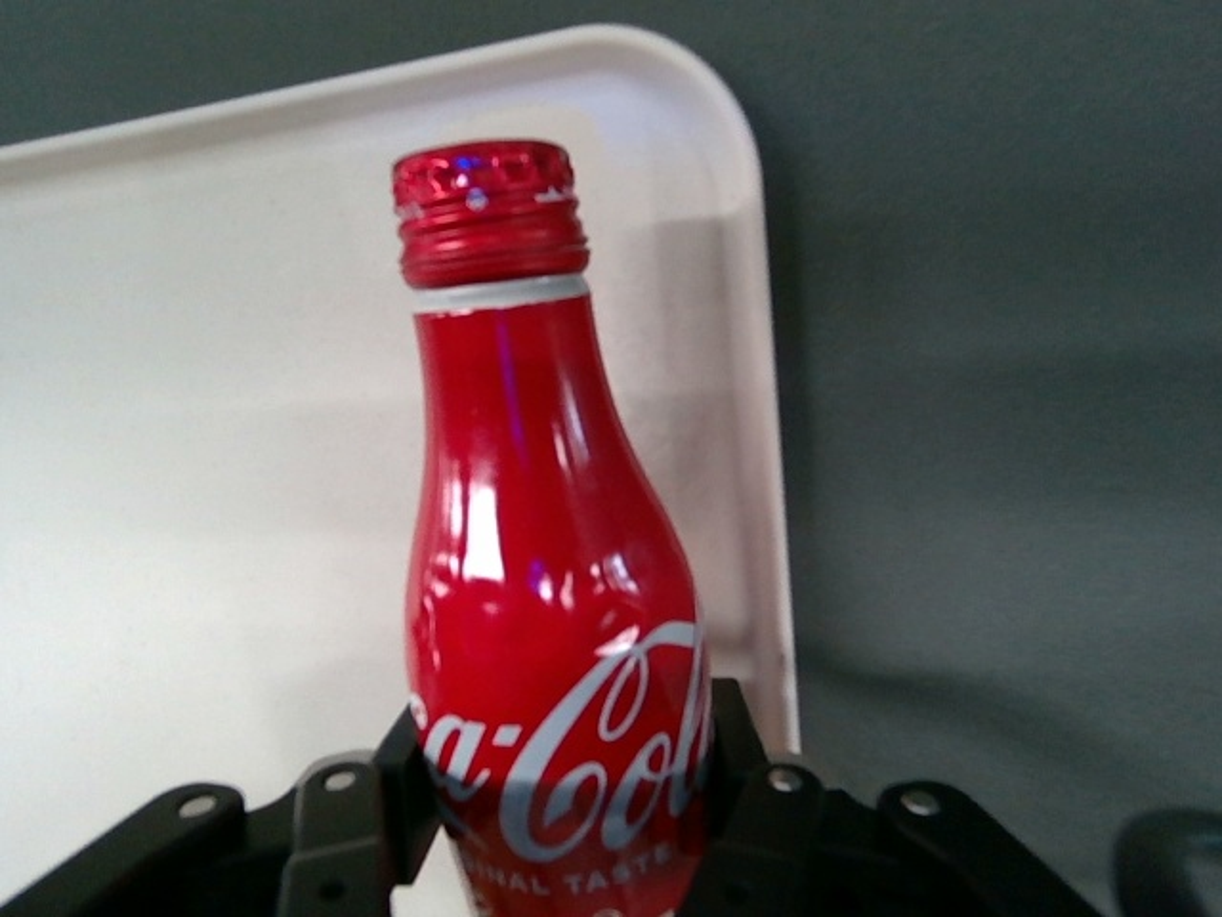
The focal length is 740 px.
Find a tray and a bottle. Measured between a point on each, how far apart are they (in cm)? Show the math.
Tray: at (210, 390), depth ~ 19.5 cm
Bottle: at (558, 660), depth ~ 11.2 cm
Offset across the image ~ 11.1 cm
Depth offset = 19.5 - 11.2 = 8.3 cm
Total distance = sqrt(offset across the image**2 + depth offset**2) = sqrt(11.1**2 + 8.3**2) = 13.9 cm
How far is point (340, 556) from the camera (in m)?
0.19
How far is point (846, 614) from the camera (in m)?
0.17
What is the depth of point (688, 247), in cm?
16.3
